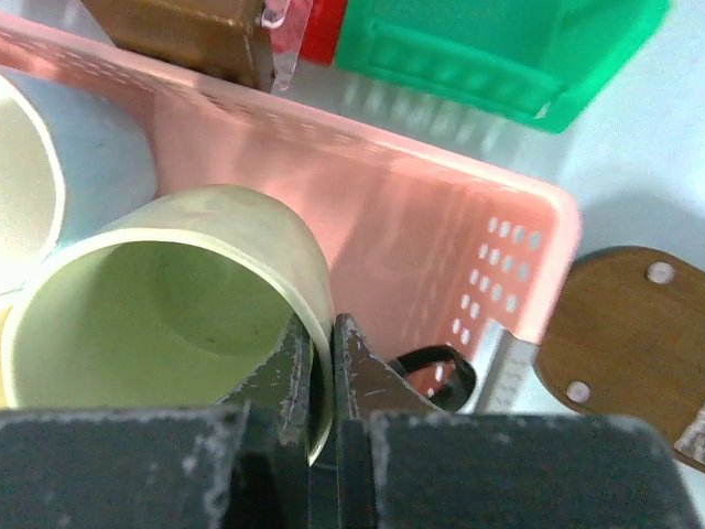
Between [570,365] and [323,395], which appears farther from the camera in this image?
[570,365]

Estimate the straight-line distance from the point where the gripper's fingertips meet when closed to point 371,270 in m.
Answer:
0.13

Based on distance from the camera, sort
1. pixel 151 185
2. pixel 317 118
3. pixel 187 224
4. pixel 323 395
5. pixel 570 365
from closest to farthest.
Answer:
pixel 323 395 < pixel 187 224 < pixel 317 118 < pixel 151 185 < pixel 570 365

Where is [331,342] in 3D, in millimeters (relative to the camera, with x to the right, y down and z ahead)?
(-6, 19, 119)

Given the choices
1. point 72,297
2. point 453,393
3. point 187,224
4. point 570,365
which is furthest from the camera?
point 570,365

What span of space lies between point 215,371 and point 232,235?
78 millimetres

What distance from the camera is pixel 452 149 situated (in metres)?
0.27

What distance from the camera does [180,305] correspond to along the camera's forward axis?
0.580 feet

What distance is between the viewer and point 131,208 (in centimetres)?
22.3

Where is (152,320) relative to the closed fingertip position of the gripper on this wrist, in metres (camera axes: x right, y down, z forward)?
(-0.064, 0.003, 0.020)

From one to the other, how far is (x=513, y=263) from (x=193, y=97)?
0.17m

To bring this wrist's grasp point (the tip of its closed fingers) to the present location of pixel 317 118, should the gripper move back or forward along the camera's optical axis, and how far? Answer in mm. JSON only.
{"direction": "forward", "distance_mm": 38}

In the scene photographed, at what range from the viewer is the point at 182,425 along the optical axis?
0.109 ft

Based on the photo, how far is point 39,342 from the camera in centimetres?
12.3

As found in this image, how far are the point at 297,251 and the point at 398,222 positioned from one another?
0.15 metres

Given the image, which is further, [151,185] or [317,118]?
[151,185]

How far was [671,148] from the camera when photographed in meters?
0.28

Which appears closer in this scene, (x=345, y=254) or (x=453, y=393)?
(x=453, y=393)

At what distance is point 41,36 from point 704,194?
1.128 ft

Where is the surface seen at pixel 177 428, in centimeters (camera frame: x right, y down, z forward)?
(-1.2, 1.2, 3.3)

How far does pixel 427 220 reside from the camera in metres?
0.28

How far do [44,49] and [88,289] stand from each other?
0.13m

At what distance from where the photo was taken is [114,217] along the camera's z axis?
0.663 feet

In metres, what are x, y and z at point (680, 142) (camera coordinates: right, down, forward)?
(0.185, -0.069, 0.277)

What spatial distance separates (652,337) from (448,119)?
16.6 cm

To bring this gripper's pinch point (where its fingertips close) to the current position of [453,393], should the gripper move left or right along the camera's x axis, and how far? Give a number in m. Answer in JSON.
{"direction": "right", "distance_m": 0.055}

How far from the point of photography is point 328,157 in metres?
0.27
